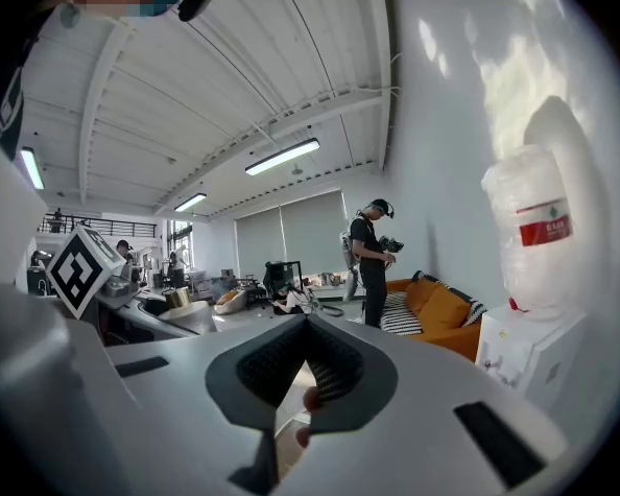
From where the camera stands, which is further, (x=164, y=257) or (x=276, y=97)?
(x=164, y=257)

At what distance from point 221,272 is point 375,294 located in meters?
4.655

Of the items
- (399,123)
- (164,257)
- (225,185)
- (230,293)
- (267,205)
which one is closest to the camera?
(399,123)

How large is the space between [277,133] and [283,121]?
175 millimetres

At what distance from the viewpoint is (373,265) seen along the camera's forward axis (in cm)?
160.1

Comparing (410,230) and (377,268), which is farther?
(410,230)

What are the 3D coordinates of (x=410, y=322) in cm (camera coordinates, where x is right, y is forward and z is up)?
(95.3, 128.0, -71.5)

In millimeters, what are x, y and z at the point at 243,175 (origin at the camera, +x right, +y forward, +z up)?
(-1361, 2877, 1465)

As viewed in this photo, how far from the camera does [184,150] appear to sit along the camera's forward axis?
1737 mm

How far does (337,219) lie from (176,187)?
3.668m

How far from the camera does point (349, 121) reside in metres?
1.845

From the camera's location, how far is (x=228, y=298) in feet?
11.422

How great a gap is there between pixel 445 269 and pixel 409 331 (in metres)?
0.702

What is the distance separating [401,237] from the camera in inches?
111.74

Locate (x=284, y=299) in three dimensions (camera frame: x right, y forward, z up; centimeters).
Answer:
(-43.5, 260.6, -87.7)

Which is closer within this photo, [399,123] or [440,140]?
[440,140]

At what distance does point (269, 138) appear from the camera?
5.696 ft

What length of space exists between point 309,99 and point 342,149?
4.283 ft

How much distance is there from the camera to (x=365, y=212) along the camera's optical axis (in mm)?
1725

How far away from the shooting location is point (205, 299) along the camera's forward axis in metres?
4.028

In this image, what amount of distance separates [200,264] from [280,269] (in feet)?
12.573

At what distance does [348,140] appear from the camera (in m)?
2.290

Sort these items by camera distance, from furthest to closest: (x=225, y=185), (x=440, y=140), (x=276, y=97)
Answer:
(x=225, y=185), (x=276, y=97), (x=440, y=140)
